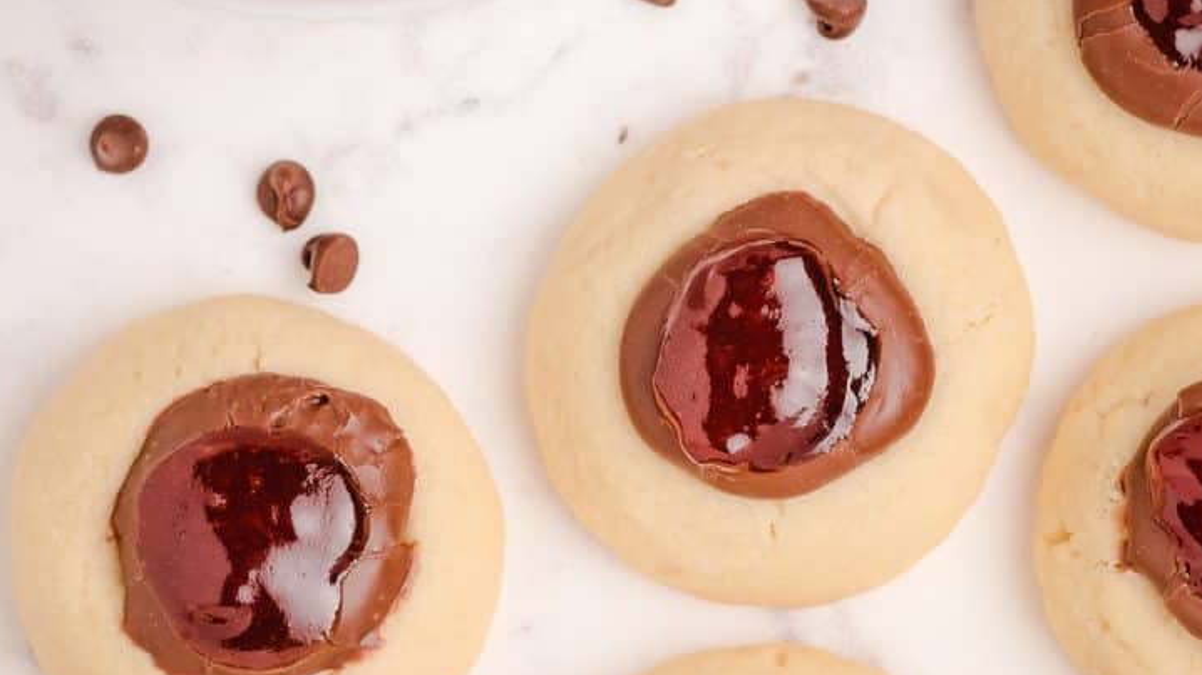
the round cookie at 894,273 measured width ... 2.3 inches
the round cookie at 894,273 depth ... 12.7 inches
